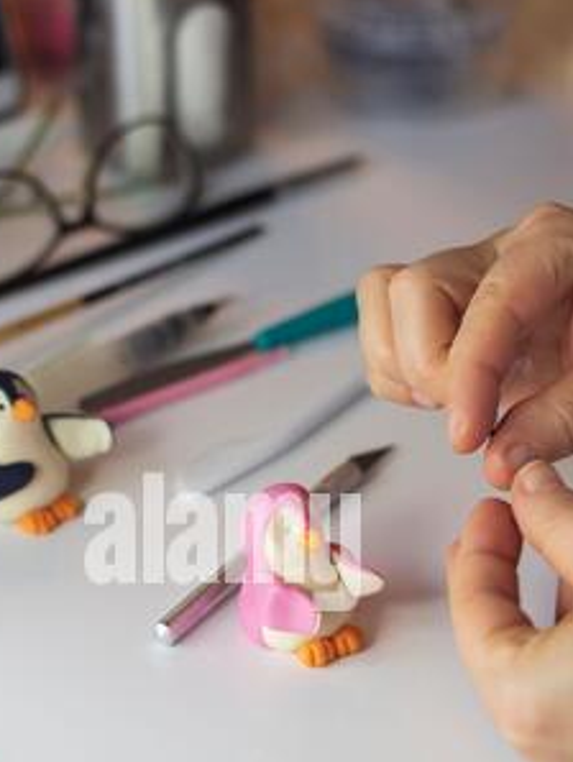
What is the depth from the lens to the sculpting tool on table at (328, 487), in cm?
58.7
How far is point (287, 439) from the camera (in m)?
0.670
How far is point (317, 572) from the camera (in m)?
0.560
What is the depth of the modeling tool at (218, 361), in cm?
72.2
